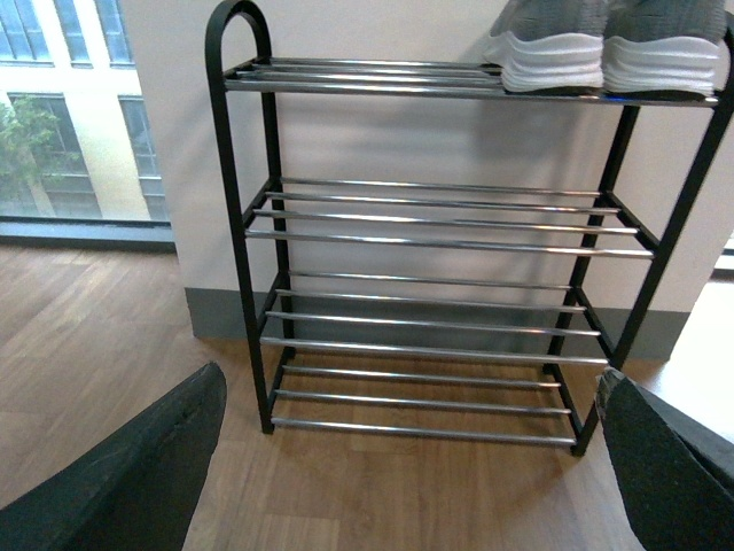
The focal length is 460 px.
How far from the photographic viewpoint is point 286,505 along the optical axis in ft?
1.960

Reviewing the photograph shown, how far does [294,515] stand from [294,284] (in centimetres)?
40.0

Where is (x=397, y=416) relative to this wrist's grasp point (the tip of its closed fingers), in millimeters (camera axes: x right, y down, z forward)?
(41, 190, 623)

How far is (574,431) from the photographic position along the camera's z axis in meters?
0.705

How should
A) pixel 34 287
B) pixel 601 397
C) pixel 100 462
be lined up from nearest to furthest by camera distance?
1. pixel 100 462
2. pixel 601 397
3. pixel 34 287

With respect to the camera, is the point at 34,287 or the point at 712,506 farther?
the point at 34,287

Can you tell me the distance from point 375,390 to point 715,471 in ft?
2.366

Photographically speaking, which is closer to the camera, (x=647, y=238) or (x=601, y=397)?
(x=601, y=397)

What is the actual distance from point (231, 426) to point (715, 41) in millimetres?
719

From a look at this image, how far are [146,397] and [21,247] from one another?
0.833 meters

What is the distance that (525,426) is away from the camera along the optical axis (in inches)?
27.98

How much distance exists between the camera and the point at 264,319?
71.1cm

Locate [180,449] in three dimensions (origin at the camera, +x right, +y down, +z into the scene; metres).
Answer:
(-0.033, 0.029, 0.080)

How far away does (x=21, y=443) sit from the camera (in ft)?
2.196

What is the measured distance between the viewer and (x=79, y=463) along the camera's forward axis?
2.73 inches

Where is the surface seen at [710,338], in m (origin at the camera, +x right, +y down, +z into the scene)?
(0.671, 0.108, 0.881)

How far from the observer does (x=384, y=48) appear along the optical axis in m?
0.570

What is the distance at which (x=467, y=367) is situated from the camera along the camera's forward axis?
81.7 centimetres

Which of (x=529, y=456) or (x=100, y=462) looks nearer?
(x=100, y=462)

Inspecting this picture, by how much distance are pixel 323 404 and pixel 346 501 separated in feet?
0.556

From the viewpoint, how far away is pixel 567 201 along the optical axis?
0.675 meters

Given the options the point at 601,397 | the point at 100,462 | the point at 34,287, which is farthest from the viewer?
the point at 34,287

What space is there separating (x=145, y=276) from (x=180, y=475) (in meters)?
1.178

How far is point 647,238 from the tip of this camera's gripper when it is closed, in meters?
0.513

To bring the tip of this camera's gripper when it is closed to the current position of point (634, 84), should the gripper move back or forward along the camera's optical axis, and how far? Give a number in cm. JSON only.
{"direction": "forward", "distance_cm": 27.5}

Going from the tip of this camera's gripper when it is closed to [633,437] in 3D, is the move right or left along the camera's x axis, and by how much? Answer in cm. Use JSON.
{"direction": "right", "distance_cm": 4.2}

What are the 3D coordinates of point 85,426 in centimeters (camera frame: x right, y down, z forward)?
(-43.5, 22.3, 70.3)
